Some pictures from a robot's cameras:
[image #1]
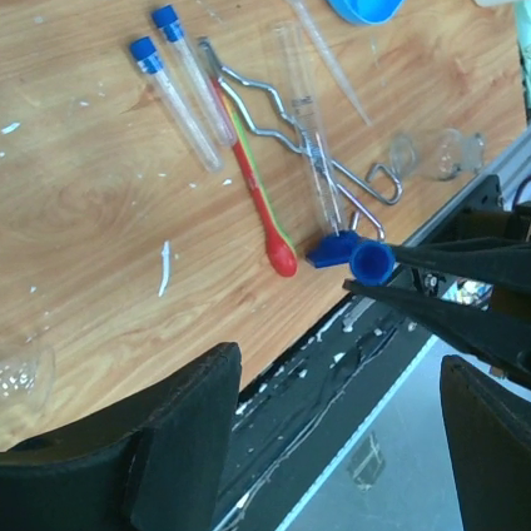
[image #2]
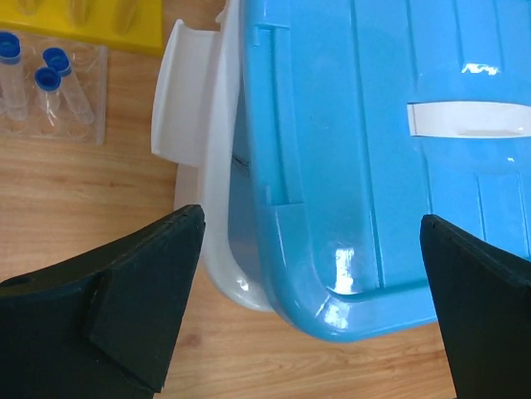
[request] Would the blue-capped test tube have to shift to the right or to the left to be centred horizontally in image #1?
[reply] right
